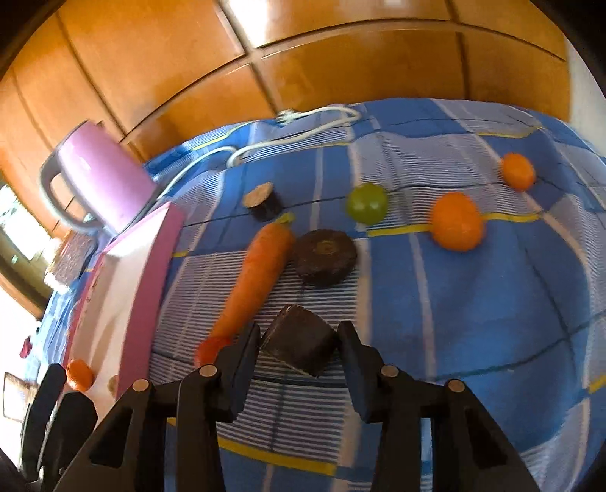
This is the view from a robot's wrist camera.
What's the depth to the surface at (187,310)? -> It's about 18.1 centimetres away.
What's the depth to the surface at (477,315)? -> It's about 10.2 centimetres away.
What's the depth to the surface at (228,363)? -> It's about 8.3 centimetres away.
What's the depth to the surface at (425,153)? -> It's about 20.4 centimetres away.
